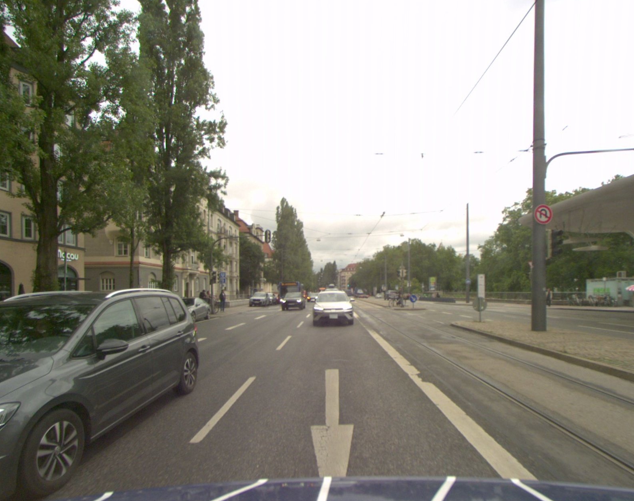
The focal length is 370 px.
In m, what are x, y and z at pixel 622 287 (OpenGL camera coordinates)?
(29.40, -3.58, -34.01)

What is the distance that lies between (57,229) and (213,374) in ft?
47.7

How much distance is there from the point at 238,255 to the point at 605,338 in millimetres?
70523

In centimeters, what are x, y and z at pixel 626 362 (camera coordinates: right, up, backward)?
(605, -219, -674)

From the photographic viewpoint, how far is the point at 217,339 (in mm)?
13179

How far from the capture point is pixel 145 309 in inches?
193

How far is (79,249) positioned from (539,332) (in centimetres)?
3114

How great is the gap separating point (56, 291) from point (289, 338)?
1235cm

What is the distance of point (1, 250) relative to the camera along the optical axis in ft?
76.9

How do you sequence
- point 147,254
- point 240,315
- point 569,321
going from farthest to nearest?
1. point 147,254
2. point 240,315
3. point 569,321

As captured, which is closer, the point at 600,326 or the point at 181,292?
the point at 600,326

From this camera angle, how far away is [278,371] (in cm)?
741

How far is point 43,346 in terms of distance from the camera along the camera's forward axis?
4365mm

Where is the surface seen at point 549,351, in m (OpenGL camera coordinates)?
(5.49, -2.37, -8.20)

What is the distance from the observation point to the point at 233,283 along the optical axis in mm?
77031

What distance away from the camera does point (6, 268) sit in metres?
24.0

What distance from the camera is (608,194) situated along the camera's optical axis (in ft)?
57.7

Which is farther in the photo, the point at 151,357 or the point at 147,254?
the point at 147,254

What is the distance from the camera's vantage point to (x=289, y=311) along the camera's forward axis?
28519 millimetres

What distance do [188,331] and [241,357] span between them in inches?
147

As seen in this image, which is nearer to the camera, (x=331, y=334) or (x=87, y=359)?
(x=87, y=359)

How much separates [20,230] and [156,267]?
18.3m

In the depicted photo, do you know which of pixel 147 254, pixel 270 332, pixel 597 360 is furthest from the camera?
pixel 147 254
